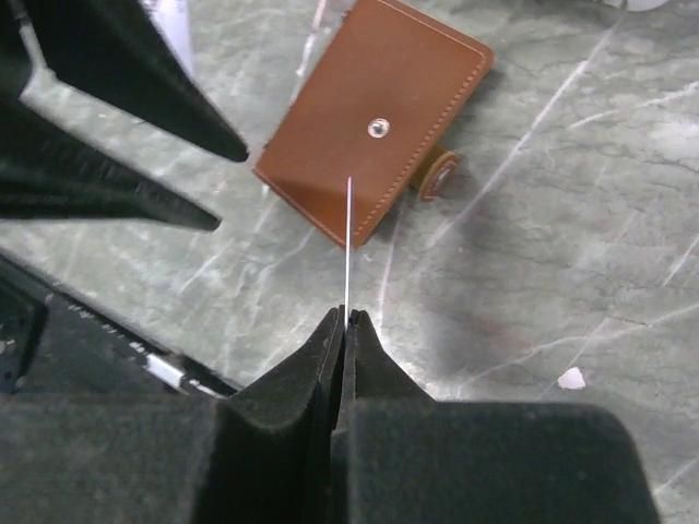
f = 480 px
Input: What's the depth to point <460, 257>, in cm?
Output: around 20.8 cm
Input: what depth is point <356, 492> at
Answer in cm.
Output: around 2.9 cm
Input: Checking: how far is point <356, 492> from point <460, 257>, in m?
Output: around 0.186 m
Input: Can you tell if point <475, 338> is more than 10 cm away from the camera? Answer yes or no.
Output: yes
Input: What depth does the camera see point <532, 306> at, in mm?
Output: around 193 mm
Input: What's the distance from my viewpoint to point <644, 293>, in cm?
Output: around 17.5 cm
